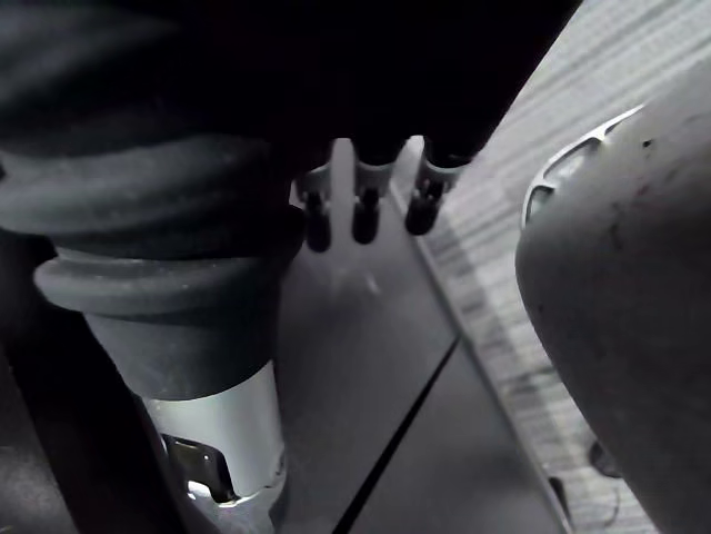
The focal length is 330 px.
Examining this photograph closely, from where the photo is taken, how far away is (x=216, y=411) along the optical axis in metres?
0.062

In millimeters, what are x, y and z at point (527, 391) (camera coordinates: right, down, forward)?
(299, 187, 559)

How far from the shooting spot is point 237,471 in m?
0.067

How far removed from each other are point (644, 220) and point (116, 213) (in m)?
0.118

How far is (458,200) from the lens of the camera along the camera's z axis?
572 mm

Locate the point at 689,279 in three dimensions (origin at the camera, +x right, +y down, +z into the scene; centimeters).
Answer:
(8.3, 0.0, 8.0)

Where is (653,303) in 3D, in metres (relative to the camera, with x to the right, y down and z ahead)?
(0.081, 0.006, 0.088)

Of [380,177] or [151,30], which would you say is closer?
[151,30]

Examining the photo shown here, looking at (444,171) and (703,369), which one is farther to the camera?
(444,171)

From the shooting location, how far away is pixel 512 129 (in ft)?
1.675

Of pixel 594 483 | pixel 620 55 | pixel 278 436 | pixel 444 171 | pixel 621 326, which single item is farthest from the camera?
pixel 594 483

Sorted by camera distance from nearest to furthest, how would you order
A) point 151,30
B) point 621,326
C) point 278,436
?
1. point 151,30
2. point 278,436
3. point 621,326

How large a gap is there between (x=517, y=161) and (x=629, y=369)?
1.645 ft

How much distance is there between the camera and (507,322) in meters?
0.561

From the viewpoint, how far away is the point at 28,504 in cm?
6.5

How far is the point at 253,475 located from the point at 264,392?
0.059 feet

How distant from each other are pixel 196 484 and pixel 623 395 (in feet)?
0.388

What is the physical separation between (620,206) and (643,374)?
48 mm

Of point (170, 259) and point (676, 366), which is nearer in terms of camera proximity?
point (170, 259)

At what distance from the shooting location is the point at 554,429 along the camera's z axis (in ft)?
1.794

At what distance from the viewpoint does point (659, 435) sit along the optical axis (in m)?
0.093

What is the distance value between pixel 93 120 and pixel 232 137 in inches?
0.62

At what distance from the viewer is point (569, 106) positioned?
471 mm
